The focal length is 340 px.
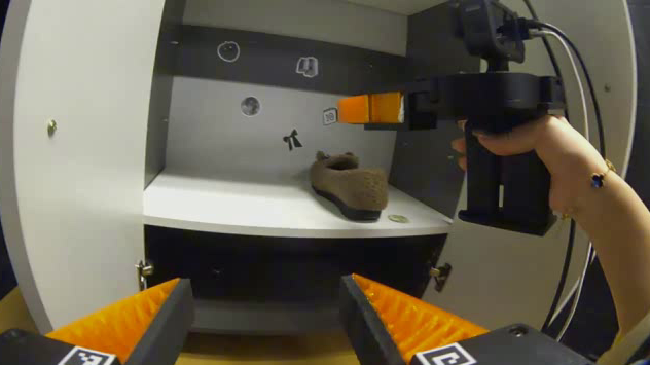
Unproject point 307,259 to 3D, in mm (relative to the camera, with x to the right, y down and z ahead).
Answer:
(-34, 193, 706)

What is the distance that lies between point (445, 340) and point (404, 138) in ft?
2.09

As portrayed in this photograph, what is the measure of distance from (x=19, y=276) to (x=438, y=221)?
53.1 cm

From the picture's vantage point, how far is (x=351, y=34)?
2.065ft

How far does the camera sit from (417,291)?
56.0 centimetres

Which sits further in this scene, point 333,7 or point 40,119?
point 333,7

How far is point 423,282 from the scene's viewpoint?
0.55m

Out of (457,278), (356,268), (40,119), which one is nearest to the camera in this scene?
(40,119)

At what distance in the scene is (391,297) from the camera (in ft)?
0.44

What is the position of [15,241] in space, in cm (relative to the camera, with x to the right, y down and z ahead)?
(-15.9, 4.7, 11.6)

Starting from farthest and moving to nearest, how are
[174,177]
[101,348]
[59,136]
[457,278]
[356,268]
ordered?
1. [356,268]
2. [174,177]
3. [457,278]
4. [59,136]
5. [101,348]

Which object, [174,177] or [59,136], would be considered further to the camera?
[174,177]

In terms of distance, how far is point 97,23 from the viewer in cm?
15.9

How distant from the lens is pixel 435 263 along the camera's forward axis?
1.722ft

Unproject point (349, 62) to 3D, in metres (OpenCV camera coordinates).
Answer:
(0.058, -0.283, 0.649)

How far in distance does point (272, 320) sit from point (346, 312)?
0.40m

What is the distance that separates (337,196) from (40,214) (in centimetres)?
42.3

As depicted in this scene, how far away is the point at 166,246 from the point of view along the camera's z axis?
630 mm

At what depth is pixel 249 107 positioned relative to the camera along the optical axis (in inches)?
24.69

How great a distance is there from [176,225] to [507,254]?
431 mm

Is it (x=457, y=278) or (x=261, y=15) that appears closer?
(x=457, y=278)

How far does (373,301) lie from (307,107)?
579mm

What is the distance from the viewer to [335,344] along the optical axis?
59.1 centimetres
